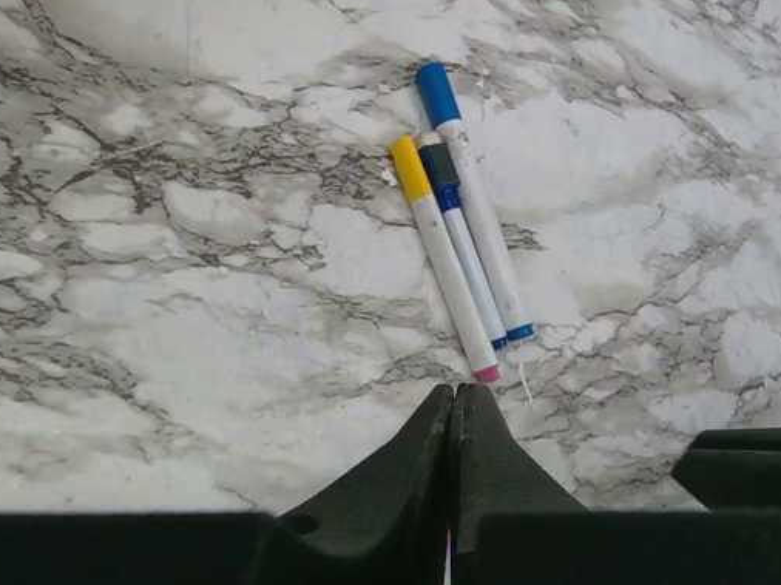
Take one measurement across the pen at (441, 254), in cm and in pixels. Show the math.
True span: about 12.3 cm
Opposite edges: (398, 138), (490, 382)
Apparent span = sqrt((490 - 398)^2 + (382 - 138)^2) = 261 px
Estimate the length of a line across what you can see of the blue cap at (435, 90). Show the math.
True span: about 3.1 cm
Opposite edges: (426, 64), (446, 120)
Apparent span = sqrt((446 - 426)^2 + (120 - 64)^2) = 59 px
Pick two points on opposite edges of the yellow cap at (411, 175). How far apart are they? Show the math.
True span: about 3.0 cm
Opposite edges: (398, 139), (420, 197)
Apparent span = sqrt((420 - 398)^2 + (197 - 139)^2) = 62 px
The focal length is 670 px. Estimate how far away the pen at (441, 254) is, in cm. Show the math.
Depth = focal length * true span / apparent span = 670 * 12.3 / 261 = 31.6 cm
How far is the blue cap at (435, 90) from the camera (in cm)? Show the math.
Depth = focal length * true span / apparent span = 670 * 3.1 / 59 = 35.2 cm
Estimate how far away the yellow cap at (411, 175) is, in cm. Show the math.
Depth = focal length * true span / apparent span = 670 * 3.0 / 62 = 32.4 cm
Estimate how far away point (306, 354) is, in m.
0.28
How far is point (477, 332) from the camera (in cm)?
31.5
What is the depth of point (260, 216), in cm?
28.1
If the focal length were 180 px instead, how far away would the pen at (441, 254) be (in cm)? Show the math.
Depth = focal length * true span / apparent span = 180 * 12.3 / 261 = 8.5 cm
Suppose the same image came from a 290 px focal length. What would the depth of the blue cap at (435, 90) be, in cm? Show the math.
Depth = focal length * true span / apparent span = 290 * 3.1 / 59 = 15.2 cm
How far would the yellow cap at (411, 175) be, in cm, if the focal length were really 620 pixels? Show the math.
Depth = focal length * true span / apparent span = 620 * 3.0 / 62 = 30.0 cm
